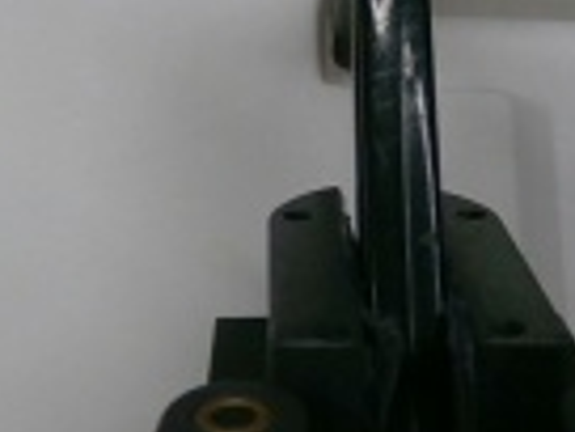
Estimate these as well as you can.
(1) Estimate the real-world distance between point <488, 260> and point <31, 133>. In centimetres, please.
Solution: Around 10 centimetres.
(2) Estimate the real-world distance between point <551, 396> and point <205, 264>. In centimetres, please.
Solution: Around 9 centimetres.
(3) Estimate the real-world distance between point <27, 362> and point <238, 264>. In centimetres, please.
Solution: Around 4 centimetres.
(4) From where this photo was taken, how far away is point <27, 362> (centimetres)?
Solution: I'd estimate 14 centimetres.
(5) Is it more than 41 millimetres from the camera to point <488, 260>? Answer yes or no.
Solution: Yes.
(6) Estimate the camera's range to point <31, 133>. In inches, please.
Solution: Its depth is about 6 inches.
